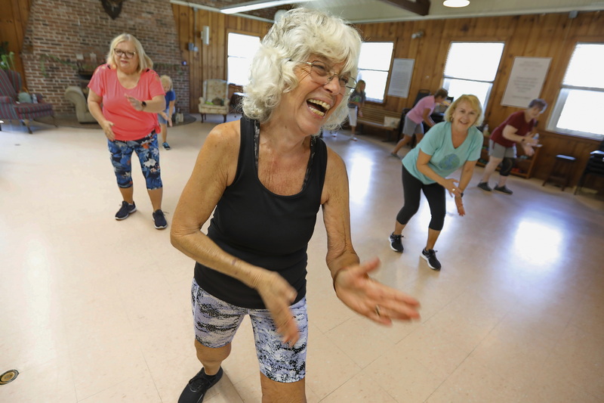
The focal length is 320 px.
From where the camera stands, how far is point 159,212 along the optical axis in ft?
9.72

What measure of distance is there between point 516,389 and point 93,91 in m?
3.46

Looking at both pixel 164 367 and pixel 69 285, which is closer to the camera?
pixel 164 367

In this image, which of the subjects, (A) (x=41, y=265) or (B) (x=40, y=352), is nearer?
(B) (x=40, y=352)

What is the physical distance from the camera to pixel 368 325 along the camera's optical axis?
2061mm

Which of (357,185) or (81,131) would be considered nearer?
(357,185)

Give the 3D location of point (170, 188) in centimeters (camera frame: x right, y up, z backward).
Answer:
(-158, 15, -383)

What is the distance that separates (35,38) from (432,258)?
28.6ft

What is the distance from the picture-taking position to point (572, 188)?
232 inches

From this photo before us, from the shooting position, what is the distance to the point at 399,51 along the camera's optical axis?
322 inches

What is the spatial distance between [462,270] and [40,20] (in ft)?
29.6

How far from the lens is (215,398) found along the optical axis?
1496 mm

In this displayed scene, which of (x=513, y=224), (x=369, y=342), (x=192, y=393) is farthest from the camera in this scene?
(x=513, y=224)

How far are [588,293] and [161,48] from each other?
31.2ft

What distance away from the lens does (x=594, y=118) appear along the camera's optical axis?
223 inches

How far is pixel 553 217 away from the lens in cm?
437

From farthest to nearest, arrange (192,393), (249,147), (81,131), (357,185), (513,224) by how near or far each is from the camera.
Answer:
(81,131) > (357,185) > (513,224) > (192,393) > (249,147)

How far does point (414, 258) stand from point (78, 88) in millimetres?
7342

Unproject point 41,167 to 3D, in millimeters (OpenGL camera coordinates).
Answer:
(-3354, 438, -4113)

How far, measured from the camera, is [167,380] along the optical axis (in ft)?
5.08

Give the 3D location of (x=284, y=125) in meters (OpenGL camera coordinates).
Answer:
(-0.05, 0.23, -0.98)

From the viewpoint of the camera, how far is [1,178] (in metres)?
3.69

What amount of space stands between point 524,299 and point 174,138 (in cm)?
601
